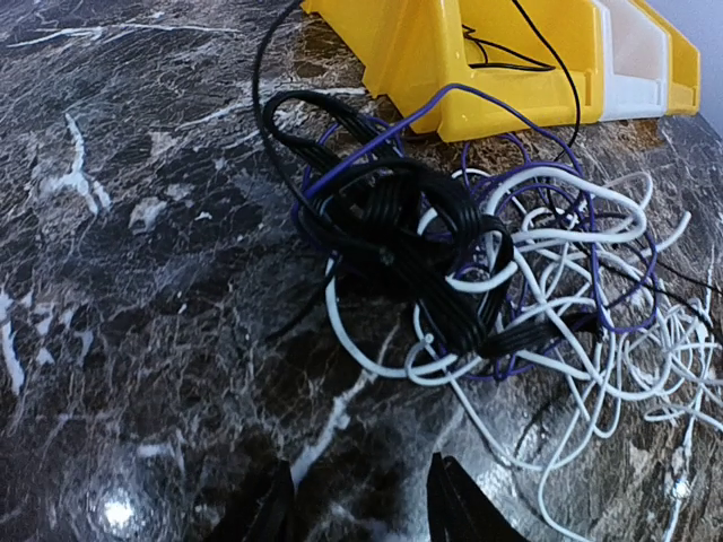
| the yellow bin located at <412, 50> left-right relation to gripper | Right |
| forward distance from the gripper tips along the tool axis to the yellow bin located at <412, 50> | 102 mm |
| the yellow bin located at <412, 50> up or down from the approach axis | Up |
